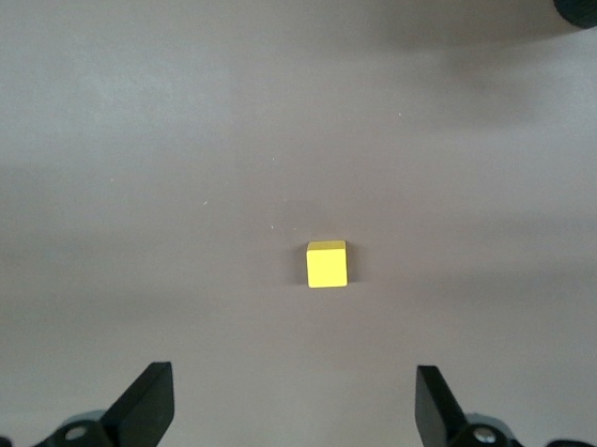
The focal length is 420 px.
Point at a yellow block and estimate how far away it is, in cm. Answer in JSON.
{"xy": [326, 256], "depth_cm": 52.1}
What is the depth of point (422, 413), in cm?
13.6
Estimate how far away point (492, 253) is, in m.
0.56
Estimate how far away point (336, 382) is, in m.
0.61
